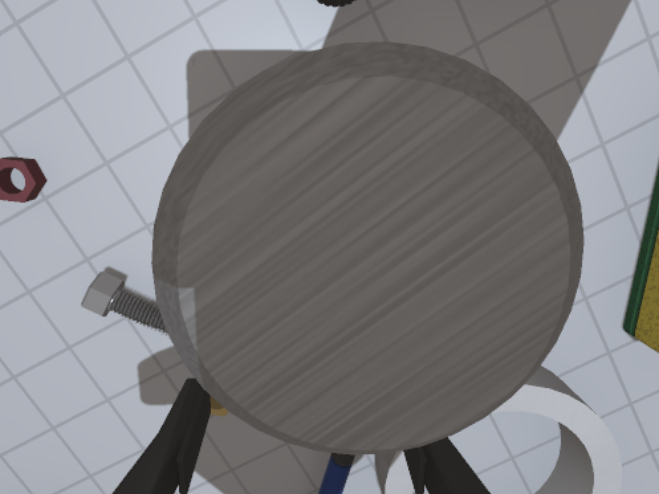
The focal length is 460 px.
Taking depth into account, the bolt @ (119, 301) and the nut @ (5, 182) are 64 mm apart.
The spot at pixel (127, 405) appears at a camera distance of 205 mm.
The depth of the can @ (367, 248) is 52 mm.
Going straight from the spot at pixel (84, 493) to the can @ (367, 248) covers 235 mm.
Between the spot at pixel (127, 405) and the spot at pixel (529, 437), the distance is 186 mm.
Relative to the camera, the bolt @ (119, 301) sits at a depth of 179 mm.
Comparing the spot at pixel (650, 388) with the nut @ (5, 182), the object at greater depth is the spot at pixel (650, 388).
